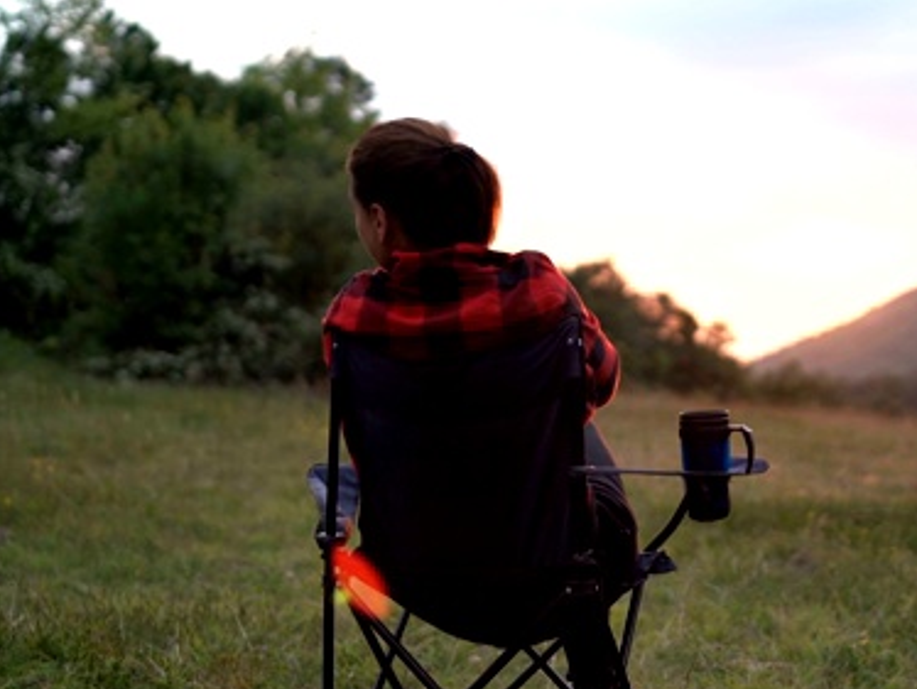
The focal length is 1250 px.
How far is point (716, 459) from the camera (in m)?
2.711
